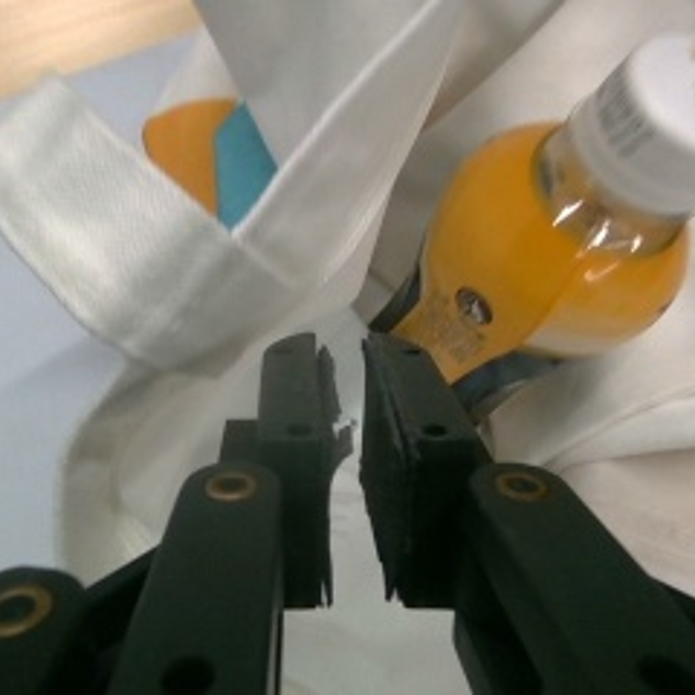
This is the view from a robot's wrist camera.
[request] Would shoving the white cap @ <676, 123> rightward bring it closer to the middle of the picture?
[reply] no
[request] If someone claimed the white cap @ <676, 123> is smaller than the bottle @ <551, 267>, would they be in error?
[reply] no
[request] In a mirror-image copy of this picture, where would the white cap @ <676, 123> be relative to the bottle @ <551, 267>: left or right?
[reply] left
